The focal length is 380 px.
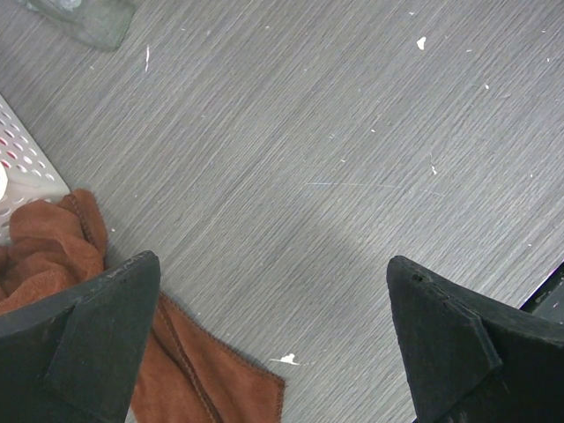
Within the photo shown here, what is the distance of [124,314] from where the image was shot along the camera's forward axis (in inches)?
4.52

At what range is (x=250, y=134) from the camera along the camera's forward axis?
1.072 feet

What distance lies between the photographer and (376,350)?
0.971 ft

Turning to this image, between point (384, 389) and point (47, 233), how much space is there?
0.944 ft

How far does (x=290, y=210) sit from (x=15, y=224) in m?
0.221

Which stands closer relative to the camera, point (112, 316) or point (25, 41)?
point (112, 316)

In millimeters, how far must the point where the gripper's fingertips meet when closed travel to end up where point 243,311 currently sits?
178

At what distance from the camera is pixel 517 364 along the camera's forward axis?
0.214ft

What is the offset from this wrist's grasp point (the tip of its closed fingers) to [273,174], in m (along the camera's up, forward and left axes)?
(0.050, 0.171, 0.003)

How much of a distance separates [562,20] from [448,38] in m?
0.085

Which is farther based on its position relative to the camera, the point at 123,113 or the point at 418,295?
the point at 123,113

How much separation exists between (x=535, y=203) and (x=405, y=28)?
173 mm

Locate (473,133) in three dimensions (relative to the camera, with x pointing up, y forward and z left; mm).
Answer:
(62, 300, -151)

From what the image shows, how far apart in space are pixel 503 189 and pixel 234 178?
0.214m

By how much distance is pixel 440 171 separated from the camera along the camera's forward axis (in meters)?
0.301

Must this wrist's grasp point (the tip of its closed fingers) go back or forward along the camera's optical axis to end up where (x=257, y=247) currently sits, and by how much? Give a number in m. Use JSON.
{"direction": "forward", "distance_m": 0.168}

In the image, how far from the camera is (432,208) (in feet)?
0.984

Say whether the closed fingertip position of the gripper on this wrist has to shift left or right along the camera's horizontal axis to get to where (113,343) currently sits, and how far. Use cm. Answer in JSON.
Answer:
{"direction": "left", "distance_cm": 4.4}

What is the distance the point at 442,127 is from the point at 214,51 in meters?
0.206

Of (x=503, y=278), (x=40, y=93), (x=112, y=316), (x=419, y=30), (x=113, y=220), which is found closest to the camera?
(x=112, y=316)

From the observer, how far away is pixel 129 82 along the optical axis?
0.348 m

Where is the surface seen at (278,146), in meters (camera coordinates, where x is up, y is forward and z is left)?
(0.055, 0.322, 0.003)

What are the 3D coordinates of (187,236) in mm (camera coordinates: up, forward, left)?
(-21, 326, 81)

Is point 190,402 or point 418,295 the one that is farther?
point 190,402

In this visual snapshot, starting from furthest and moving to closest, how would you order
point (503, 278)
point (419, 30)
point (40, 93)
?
point (40, 93)
point (419, 30)
point (503, 278)

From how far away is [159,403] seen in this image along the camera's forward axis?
0.985ft

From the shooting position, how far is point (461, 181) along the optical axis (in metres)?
0.298
